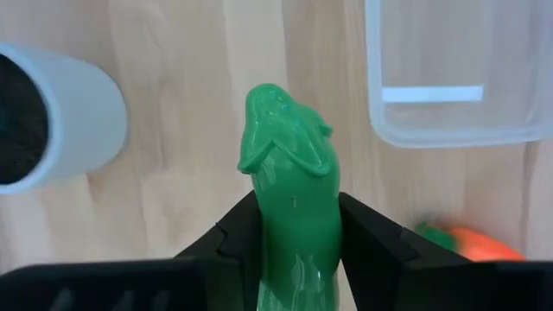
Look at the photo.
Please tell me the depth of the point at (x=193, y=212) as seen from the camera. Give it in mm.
253 mm.
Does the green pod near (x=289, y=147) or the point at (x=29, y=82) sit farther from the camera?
The point at (x=29, y=82).
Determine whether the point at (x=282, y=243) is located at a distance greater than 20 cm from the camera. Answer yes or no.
No.
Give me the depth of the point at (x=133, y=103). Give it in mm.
240 mm.
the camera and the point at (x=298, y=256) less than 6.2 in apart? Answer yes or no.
Yes.
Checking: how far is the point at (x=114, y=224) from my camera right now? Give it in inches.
10.2 in.
